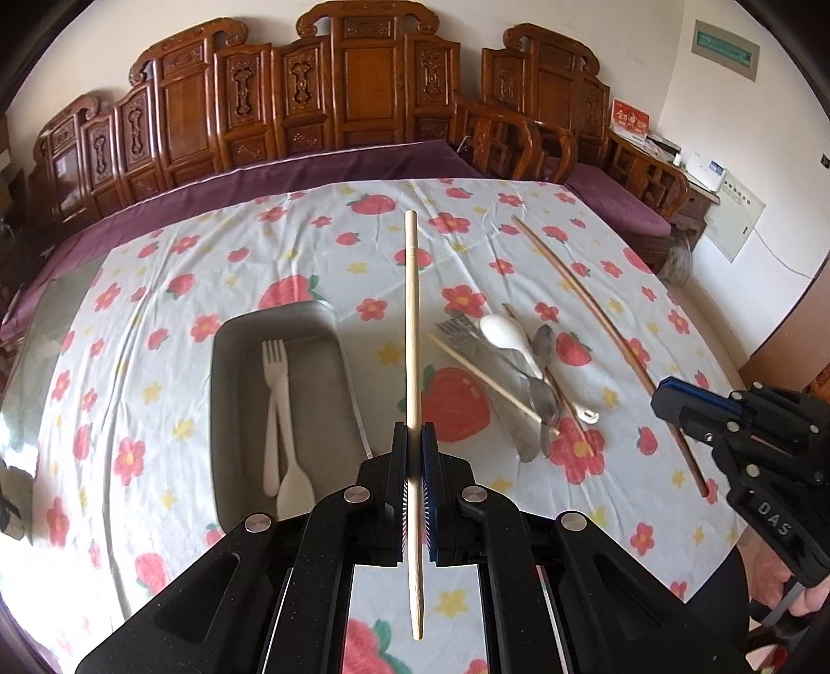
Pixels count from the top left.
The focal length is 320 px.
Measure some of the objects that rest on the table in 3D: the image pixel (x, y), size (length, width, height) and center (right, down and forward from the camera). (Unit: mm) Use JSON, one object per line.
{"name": "metal spoon", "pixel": [545, 403], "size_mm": [52, 26, 16], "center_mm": [127, 64, 294]}

